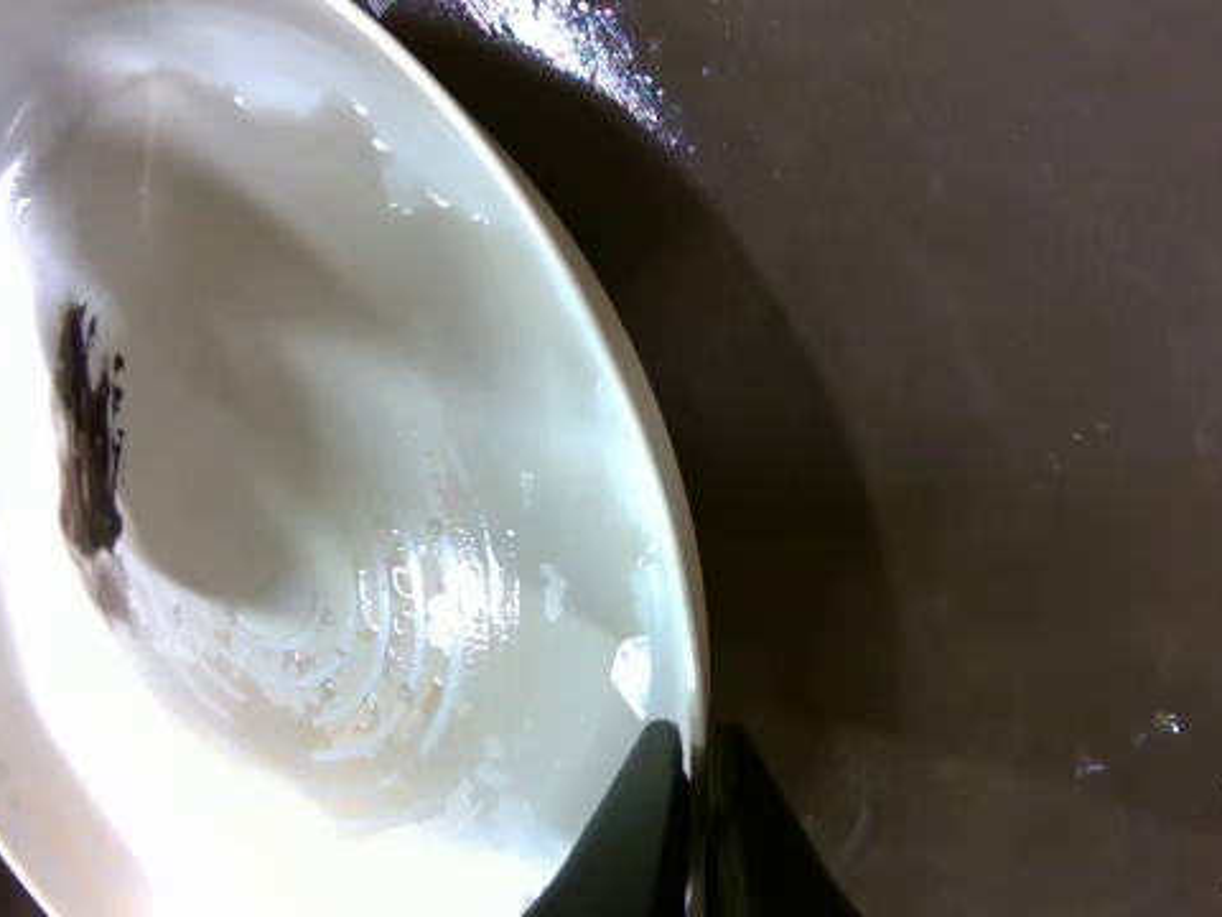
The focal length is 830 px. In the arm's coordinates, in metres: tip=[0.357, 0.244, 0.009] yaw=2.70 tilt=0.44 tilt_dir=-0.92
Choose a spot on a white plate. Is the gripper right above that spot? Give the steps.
White plate: at (291, 709)
Going straight down, the gripper lands at: (744, 688)
Offset right in the image ≈ -0.078 m
Offset up in the image ≈ -0.018 m
Image right, in the arm's axes = (cos(yaw), sin(yaw)) = (cos(2.70), sin(2.70)) = (-0.904, 0.427)
Image up, in the arm's axes = (-sin(yaw), cos(yaw)) = (-0.427, -0.904)
Move = offset right × image right + offset up × image up = -0.078 × (-0.904, 0.427) + (-0.018) × (-0.427, -0.904) = (0.078, -0.017) m
New position = tip + move = (0.357, 0.244) + (0.078, -0.017) = (0.435, 0.227) m
Length of the move = √(0.078² + (-0.017)²) = 0.080 m
Lined up (within 0.02 m)? 0.080 ≥ 0.02, so no
